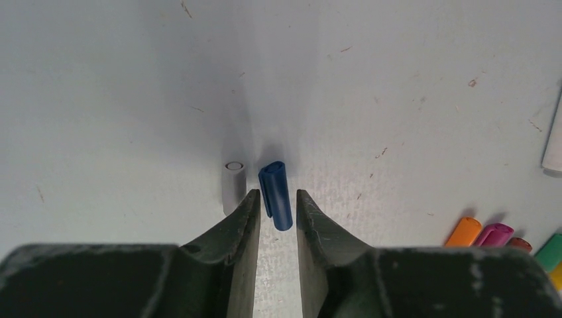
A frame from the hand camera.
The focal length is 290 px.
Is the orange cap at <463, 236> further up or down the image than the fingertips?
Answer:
down
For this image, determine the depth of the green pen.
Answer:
224 millimetres
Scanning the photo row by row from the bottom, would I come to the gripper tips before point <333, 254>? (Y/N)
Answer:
N
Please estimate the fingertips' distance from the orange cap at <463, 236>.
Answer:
140 millimetres
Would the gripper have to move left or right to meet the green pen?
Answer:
right
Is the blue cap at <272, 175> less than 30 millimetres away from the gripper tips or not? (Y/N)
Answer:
Y
